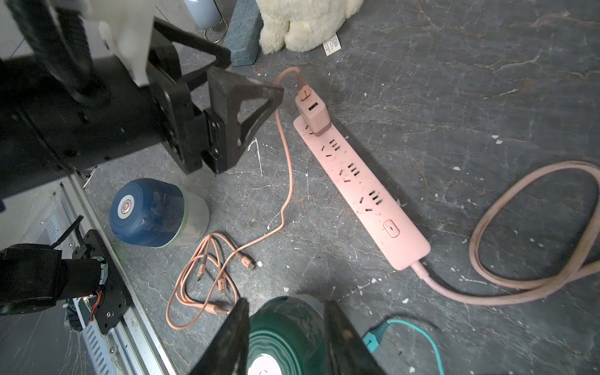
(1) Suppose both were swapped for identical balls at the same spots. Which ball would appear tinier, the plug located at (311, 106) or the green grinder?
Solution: the plug
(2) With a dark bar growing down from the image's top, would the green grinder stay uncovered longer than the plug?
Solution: yes
